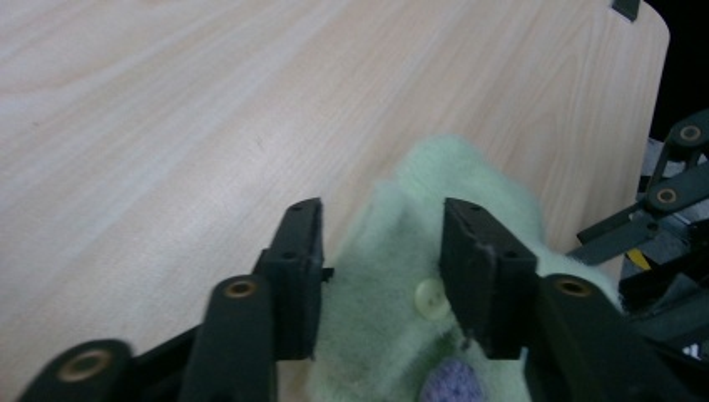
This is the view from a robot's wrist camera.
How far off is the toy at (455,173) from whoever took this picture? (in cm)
Roughly 14.2 cm

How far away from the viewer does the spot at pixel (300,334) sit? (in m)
Roughly 0.073 m

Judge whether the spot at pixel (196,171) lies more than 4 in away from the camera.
Yes

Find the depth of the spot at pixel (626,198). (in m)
Roughly 0.196 m

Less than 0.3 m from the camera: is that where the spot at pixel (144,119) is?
Yes

